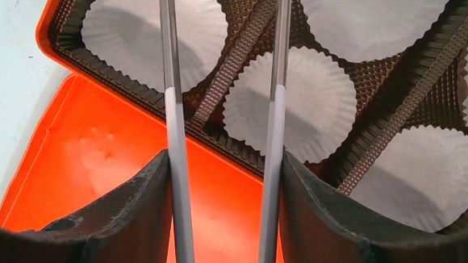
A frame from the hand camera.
**Question:** Gripper pointing at the white liner at (154, 15) with under 33mm of offset from its axis? Format: JSON
**Answer:** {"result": false}

**Question:** Give the along-axis distance from the fingertip plane to the white liner at (154, 15). (in millimeters) Format: JSON
**Answer:** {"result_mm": 127}

**Question:** Robot, how far forward along the approach axis is the box at (58, 44) from your fingertips? (in millimeters) Format: JSON
**Answer:** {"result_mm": 86}

